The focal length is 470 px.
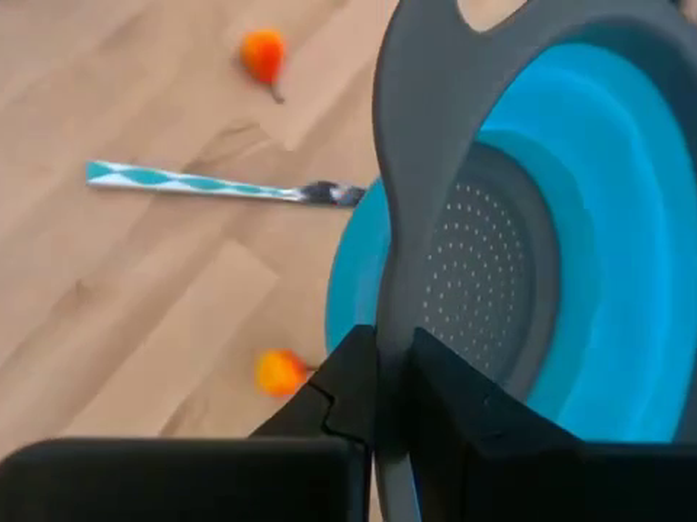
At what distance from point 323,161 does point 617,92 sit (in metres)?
0.23

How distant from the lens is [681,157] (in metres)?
0.17

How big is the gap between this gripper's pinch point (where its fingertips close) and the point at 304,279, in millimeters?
225

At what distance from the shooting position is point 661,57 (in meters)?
0.15

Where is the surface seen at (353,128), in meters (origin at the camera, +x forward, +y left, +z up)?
(0.369, -0.004, 0.104)

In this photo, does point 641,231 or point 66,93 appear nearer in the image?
point 641,231

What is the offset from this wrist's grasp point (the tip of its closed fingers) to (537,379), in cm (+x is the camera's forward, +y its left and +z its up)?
(5.9, -5.7, -2.3)

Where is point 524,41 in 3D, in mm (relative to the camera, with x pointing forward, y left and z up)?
(107, -40, 50)

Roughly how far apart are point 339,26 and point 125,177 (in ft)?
0.69

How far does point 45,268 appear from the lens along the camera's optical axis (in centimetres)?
26.9

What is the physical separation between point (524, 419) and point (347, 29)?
1.261 ft

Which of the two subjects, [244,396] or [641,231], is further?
[244,396]

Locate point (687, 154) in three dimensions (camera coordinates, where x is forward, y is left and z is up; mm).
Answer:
(169, -123, 39)

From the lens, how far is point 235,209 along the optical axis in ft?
1.05

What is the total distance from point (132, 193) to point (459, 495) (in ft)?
0.94

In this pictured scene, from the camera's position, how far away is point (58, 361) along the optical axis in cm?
26.3

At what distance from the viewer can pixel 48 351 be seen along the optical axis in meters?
0.26

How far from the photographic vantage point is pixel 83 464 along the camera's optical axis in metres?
0.03

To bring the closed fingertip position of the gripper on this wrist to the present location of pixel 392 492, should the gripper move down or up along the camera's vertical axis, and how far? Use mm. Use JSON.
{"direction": "down", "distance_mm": 25}

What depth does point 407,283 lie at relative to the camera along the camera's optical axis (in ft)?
0.30

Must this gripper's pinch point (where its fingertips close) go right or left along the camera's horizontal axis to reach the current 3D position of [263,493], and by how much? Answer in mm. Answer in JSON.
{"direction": "left", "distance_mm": 17}

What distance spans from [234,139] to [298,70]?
80 mm

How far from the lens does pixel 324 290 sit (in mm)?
334

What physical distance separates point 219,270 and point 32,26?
18.9 centimetres

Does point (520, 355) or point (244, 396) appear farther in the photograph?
point (244, 396)

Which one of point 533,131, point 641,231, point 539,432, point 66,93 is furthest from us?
point 66,93

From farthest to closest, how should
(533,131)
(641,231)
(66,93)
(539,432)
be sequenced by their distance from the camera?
(66,93)
(641,231)
(533,131)
(539,432)
